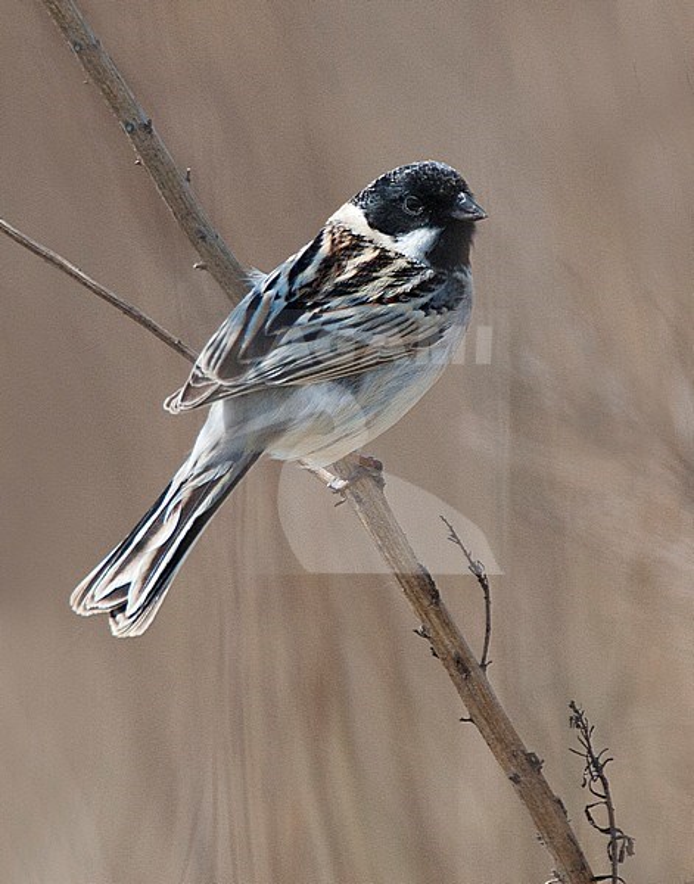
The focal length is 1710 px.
The 3D distance between the thin twig at pixel <600, 791> and the bird at pixel <310, 364> comes to 13.1 centimeters.
Along the camera's viewing axis, the thin twig at pixel <600, 791> is 41.6 centimeters out.
The z-distance from the camera to the spot at pixel <37, 628> is 43.4 centimeters.
Relative to the camera, the spot at pixel <535, 333> sits at a depth of 39.6 centimeters.
The spot at pixel <612, 520> and the spot at pixel <392, 621> are 5.8 centimeters apart.
The depth of the spot at pixel <392, 621> is 41.1 centimeters.
